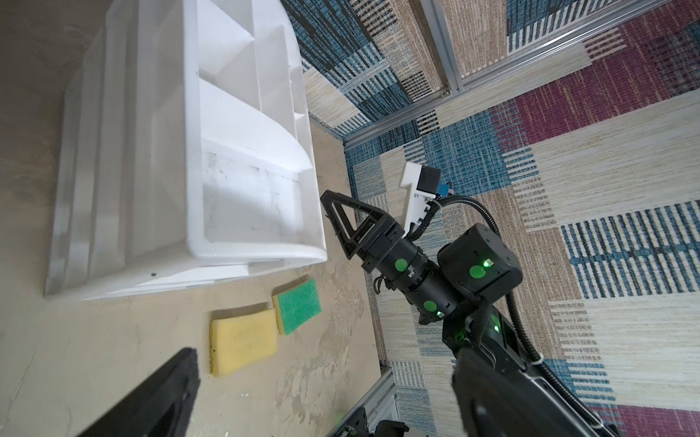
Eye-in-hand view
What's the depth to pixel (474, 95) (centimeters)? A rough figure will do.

I'd estimate 78cm.

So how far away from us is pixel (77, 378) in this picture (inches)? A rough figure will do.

It's roughly 10in from the lens.

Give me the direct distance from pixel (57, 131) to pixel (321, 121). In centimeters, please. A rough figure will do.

Somewhere around 64cm.

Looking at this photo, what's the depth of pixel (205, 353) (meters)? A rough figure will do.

Somewhere near 0.36m.

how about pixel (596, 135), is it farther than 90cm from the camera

nope

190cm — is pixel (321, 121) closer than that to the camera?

yep

